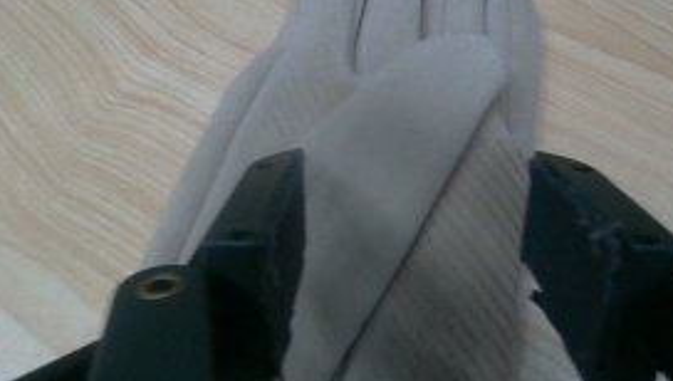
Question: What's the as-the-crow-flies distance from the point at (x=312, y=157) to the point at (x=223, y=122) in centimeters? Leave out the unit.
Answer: 4.4

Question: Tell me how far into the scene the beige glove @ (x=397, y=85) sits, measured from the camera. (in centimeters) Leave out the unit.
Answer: 13.0

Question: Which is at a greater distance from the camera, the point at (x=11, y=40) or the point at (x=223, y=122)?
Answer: point at (x=11, y=40)

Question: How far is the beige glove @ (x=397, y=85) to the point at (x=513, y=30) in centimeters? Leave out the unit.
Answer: 5.0

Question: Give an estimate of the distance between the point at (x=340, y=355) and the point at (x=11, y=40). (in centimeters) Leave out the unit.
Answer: 14.9

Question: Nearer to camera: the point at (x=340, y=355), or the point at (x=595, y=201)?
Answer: point at (x=595, y=201)

